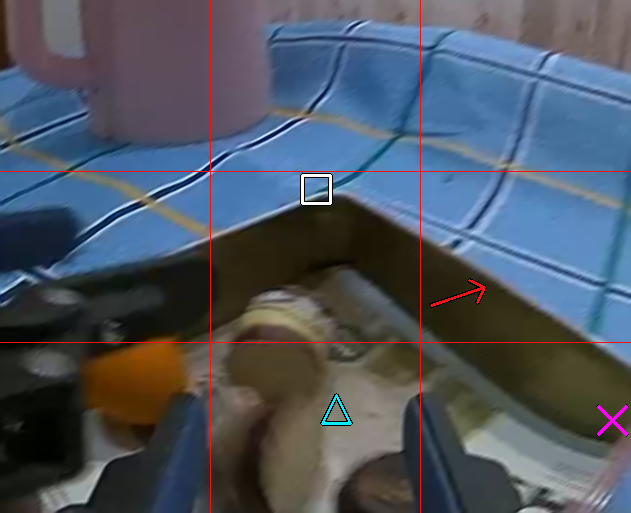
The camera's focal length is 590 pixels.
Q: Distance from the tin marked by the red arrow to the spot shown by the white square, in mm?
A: 154 millimetres
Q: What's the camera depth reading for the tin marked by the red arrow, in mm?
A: 190 millimetres
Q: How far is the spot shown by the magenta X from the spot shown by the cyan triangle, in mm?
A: 93 millimetres
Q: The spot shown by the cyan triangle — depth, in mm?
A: 198 millimetres
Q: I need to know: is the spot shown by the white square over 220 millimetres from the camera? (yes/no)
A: yes
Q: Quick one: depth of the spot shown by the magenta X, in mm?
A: 161 millimetres
